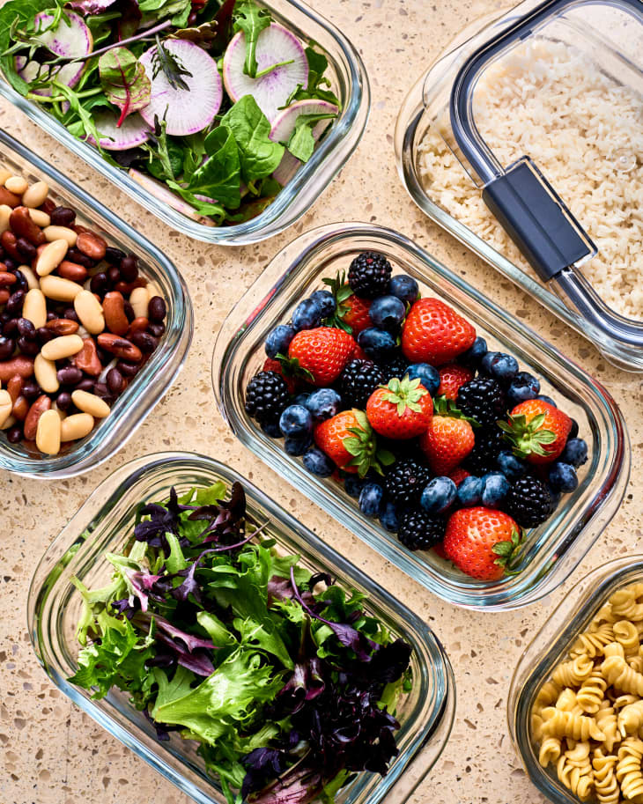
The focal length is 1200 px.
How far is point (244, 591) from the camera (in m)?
0.519
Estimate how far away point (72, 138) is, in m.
0.597
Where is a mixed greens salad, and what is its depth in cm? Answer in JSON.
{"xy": [244, 652], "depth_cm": 51.0}
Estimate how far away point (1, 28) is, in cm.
59.2
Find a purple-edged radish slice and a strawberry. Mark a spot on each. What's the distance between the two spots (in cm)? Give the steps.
Purple-edged radish slice: at (266, 57), depth ≈ 60.2 cm
Strawberry: at (483, 542), depth ≈ 54.8 cm
Gap in the image plane ≈ 25.7 cm
Depth gap = 60.2 − 54.8 = 5.4 cm
Distance = √(gap in the image plane² + depth gap²) = √(25.7² + 5.4²) = 26.3 cm
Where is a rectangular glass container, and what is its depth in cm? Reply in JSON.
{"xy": [498, 335], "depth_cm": 59.3}
